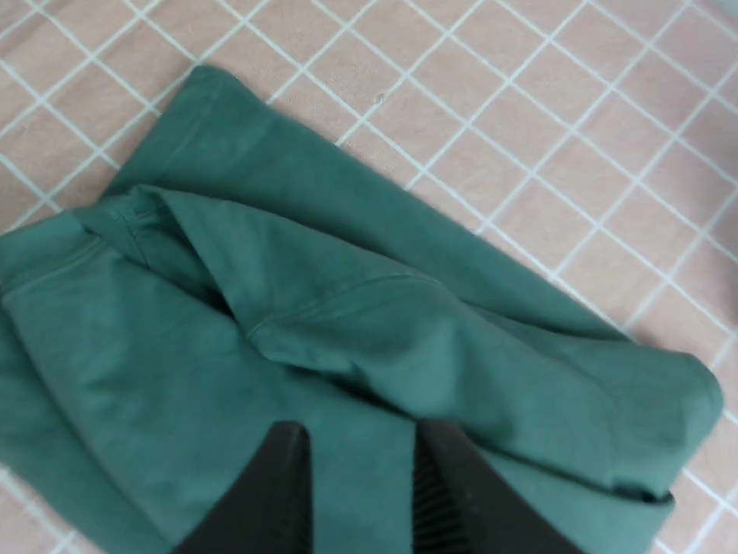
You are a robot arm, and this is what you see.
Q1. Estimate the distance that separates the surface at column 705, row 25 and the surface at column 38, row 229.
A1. About 403 millimetres apart.

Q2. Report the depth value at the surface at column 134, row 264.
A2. The camera is 351 millimetres from the surface at column 134, row 264.

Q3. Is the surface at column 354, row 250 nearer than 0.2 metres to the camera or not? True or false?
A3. false

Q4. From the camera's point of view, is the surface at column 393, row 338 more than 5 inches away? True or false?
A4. true

